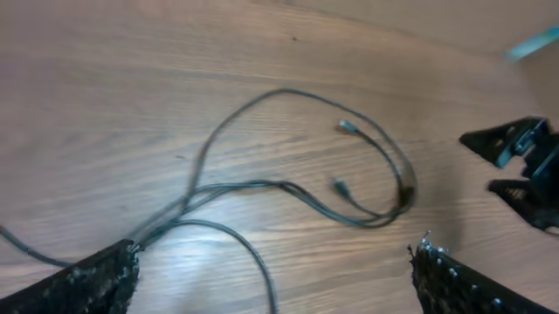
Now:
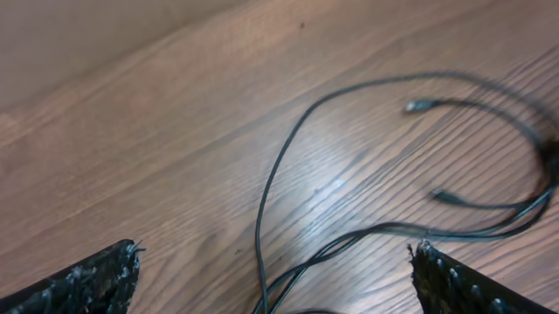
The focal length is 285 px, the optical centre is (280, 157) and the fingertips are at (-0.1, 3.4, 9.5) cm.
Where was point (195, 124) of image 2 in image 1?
[187, 51]
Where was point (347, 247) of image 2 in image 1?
[263, 192]
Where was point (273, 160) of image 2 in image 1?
[235, 109]
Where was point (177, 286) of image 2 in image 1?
[111, 160]
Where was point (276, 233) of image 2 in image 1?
[217, 158]
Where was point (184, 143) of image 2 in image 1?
[171, 59]
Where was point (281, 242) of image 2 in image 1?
[218, 166]
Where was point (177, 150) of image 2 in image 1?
[163, 61]
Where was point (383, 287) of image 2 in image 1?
[277, 229]
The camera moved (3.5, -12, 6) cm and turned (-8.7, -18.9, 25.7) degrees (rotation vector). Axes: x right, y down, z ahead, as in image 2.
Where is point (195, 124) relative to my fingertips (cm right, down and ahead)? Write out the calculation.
Same point in image 1: (187, 51)
Lens distortion: small
Corrected for the turn = (187, 51) rotated by (8.7, 18.9, -25.7) degrees = (234, 41)
Parallax in y = 41 - 124 = -83 px
Pixels from centre = 41 - 157 = -116 px
Depth = (focal length * move down - pixels from centre * move ahead) / parallax = (285 * (-12) - (-116) * 6) / (-83) = (-3420 - (-696)) / (-83) = -2724 / (-83) = 32.8 cm
Right of the camera = (x - centre x) * depth / focal length = (195 - 280) * 32.8 / 285 = -9.8 cm
Down from the camera = (y - centre y) * depth / focal length = (124 - 157) * 32.8 / 285 = -3.8 cm
Offset = (right, down, depth) - fingertips = (-9.8, -3.8, 32.8) - (-0.1, 3.4, 9.5) = (-9.7, -7.2, 23.3) cm
Would the fingertips close on that exact spot? no
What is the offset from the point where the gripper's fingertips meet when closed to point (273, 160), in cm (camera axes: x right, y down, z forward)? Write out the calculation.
Same point in image 1: (235, 109)
Lens distortion: small
Corrected for the turn = (235, 109) rotated by (8.7, 18.9, -25.7) degrees = (300, 69)
Parallax in y = 69 - 160 = -91 px
Pixels from centre = 69 - 157 = -88 px
Depth = (focal length * move down - pixels from centre * move ahead) / parallax = (285 * (-12) - (-88) * 6) / (-91) = (-3420 - (-528)) / (-91) = -2892 / (-91) = 31.8 cm
Right of the camera = (x - centre x) * depth / focal length = (273 - 280) * 31.8 / 285 = -0.8 cm
Down from the camera = (y - centre y) * depth / focal length = (160 - 157) * 31.8 / 285 = 0.3 cm
Offset = (right, down, depth) - fingertips = (-0.8, 0.3, 31.8) - (-0.1, 3.4, 9.5) = (-0.7, -3.1, 22.3) cm
Would the fingertips close on that exact spot? no
